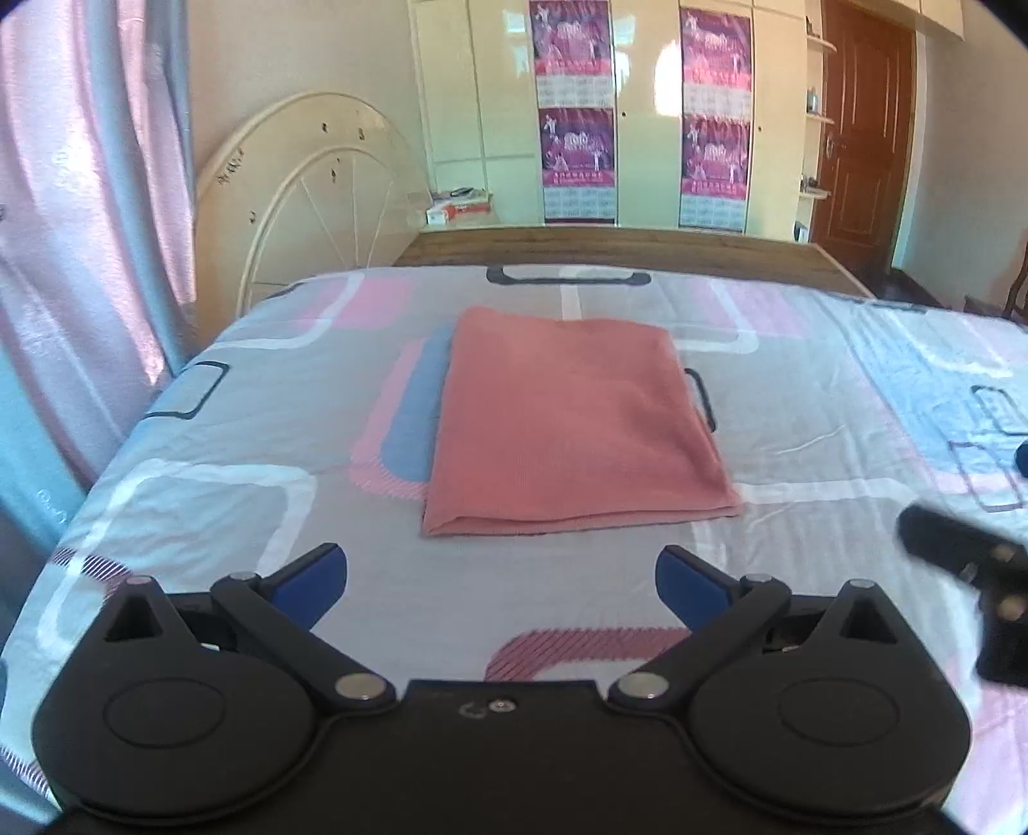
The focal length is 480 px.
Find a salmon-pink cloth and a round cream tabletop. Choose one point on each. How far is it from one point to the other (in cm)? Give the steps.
Salmon-pink cloth: at (579, 424), depth ≈ 41.9 cm
Round cream tabletop: at (309, 193), depth ≈ 116.3 cm
Gap in the image plane ≈ 92.4 cm
Depth gap = 116.3 − 41.9 = 74.4 cm
Distance = √(gap in the image plane² + depth gap²) = √(92.4² + 74.4²) = 118.6 cm
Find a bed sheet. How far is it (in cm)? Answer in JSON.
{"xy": [804, 450], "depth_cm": 41.8}
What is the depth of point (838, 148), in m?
2.194
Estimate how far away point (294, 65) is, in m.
1.013
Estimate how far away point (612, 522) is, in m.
0.377
